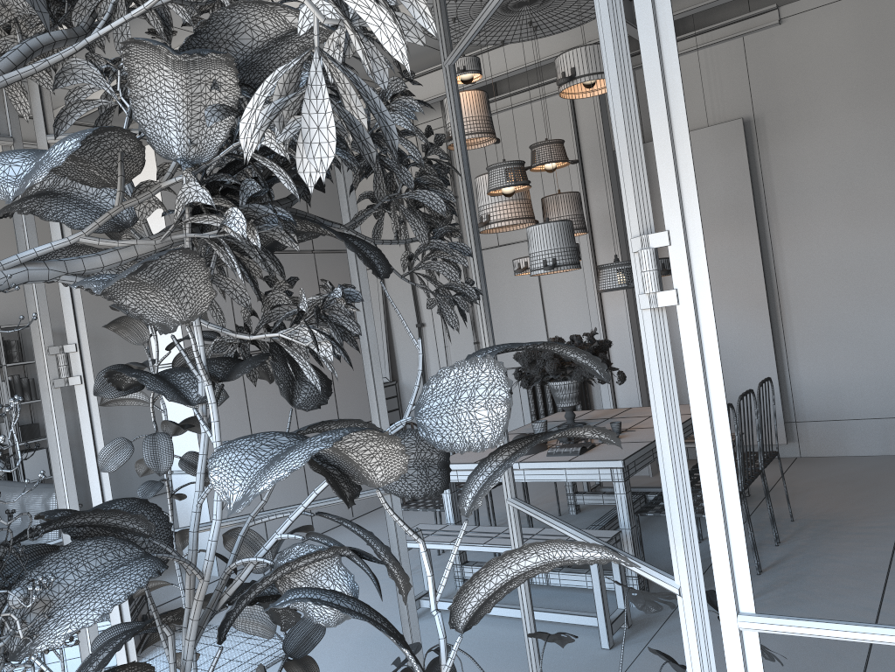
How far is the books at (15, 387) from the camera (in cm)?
839.5
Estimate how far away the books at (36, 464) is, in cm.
838.4
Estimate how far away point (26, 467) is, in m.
8.485
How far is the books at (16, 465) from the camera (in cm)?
854.8
